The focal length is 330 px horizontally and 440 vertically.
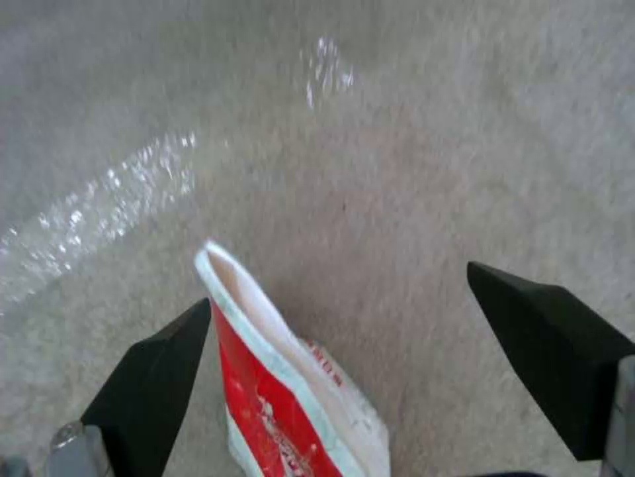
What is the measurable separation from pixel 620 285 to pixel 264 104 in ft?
0.893

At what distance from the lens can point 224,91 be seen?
0.251m

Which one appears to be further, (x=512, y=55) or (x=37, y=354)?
(x=512, y=55)

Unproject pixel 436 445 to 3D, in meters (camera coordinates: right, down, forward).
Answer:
(0.072, 0.097, 0.197)

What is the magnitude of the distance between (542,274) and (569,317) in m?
0.163

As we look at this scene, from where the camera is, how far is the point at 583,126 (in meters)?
0.253

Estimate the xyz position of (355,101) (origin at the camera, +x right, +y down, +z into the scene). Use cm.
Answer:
(2.9, -7.7, 25.2)

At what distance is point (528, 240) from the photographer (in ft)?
0.754

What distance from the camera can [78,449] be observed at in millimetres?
65

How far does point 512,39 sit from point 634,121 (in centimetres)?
10.3

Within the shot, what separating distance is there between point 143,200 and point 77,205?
4.5 centimetres

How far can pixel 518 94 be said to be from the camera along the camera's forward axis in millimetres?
259

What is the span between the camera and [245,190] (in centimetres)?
23.2

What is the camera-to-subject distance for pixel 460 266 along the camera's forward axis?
224 millimetres

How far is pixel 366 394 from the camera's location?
20.3 centimetres

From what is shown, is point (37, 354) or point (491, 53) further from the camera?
point (491, 53)

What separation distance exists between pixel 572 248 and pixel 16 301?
1.243 ft

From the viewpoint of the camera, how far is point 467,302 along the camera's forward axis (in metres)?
0.218

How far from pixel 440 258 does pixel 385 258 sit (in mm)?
39

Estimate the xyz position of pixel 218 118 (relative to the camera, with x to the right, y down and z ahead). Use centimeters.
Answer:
(-7.5, -6.6, 24.5)
